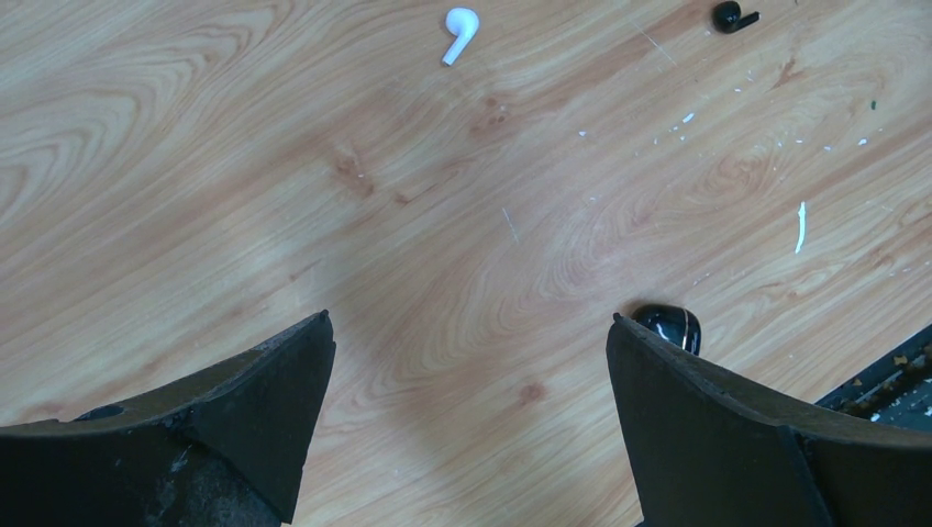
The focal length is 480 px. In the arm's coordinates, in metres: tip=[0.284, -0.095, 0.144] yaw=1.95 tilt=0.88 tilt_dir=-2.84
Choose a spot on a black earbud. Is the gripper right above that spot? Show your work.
Black earbud: pixel (735, 24)
Spot straight below the gripper: (449, 292)
Offset right in the picture ≈ 0.175 m
Offset up in the picture ≈ 0.168 m
Picture right, in the arm's axes = (cos(yaw), sin(yaw)) = (cos(1.95), sin(1.95)) = (-0.370, 0.929)
Picture up, in the arm's axes = (-sin(yaw), cos(yaw)) = (-0.929, -0.370)
Move = offset right × picture right + offset up × picture up = 0.175 × (-0.370, 0.929) + 0.168 × (-0.929, -0.370) = (-0.221, 0.100) m
New position = tip + move = (0.284, -0.095) + (-0.221, 0.100) = (0.063, 0.005) m
Length of the move = √((-0.221)² + 0.100²) = 0.243 m
Lined up (within 0.02 m)? 0.243 ≥ 0.02, so no
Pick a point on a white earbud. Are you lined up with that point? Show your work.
White earbud: pixel (467, 30)
Spot straight below the gripper: (449, 292)
Offset right in the picture ≈ 0.007 m
Offset up in the picture ≈ 0.150 m
Picture right, in the arm's axes = (cos(yaw), sin(yaw)) = (cos(1.95), sin(1.95)) = (-0.370, 0.929)
Picture up, in the arm's axes = (-sin(yaw), cos(yaw)) = (-0.929, -0.370)
Move = offset right × picture right + offset up × picture up = 0.007 × (-0.370, 0.929) + 0.150 × (-0.929, -0.370) = (-0.142, -0.049) m
New position = tip + move = (0.284, -0.095) + (-0.142, -0.049) = (0.142, -0.144) m
Length of the move = √((-0.142)² + (-0.049)²) = 0.150 m
Lined up (within 0.02 m)? 0.150 ≥ 0.02, so no
